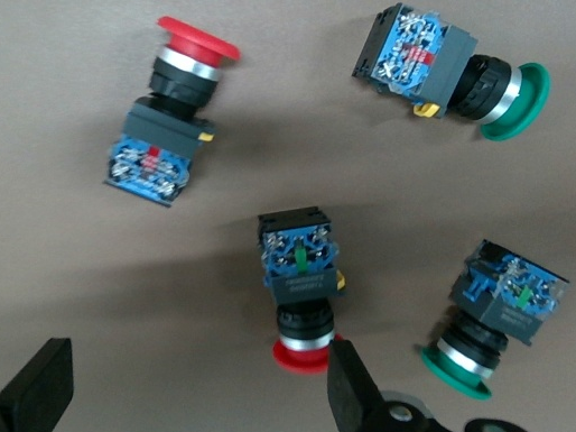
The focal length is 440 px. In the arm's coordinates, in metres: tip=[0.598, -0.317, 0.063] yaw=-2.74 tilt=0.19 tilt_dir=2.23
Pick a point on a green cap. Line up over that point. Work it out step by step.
Green cap: at (528, 106)
Spot straight below the gripper: (202, 263)
Error right in the image ≈ 0.153 m
Error up in the image ≈ 0.083 m
Image right, in the arm's axes = (cos(yaw), sin(yaw)) = (cos(-2.74), sin(-2.74)) = (-0.920, -0.391)
Image up, in the arm's axes = (-sin(yaw), cos(yaw)) = (0.391, -0.920)
Move = error right × image right + error up × image up = 0.153 × (-0.920, -0.391) + 0.083 × (0.391, -0.920) = (-0.108, -0.136) m
Goal = tip + move = (0.598, -0.317) + (-0.108, -0.136) = (0.490, -0.453) m
Length of the move = √((-0.108)² + (-0.136)²) = 0.174 m
Lined up to begin with (within 0.02 m)? 0.174 ≥ 0.02, so no
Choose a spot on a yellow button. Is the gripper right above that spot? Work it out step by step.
Yellow button: at (425, 111)
Spot straight below the gripper: (202, 263)
Error right in the image ≈ 0.107 m
Error up in the image ≈ 0.081 m
Image right, in the arm's axes = (cos(yaw), sin(yaw)) = (cos(-2.74), sin(-2.74)) = (-0.920, -0.391)
Image up, in the arm's axes = (-sin(yaw), cos(yaw)) = (0.391, -0.920)
Move = error right × image right + error up × image up = 0.107 × (-0.920, -0.391) + 0.081 × (0.391, -0.920) = (-0.067, -0.116) m
Goal = tip + move = (0.598, -0.317) + (-0.067, -0.116) = (0.531, -0.433) m
Length of the move = √((-0.067)² + (-0.116)²) = 0.134 m
Lined up (within 0.02 m)? 0.134 ≥ 0.02, so no
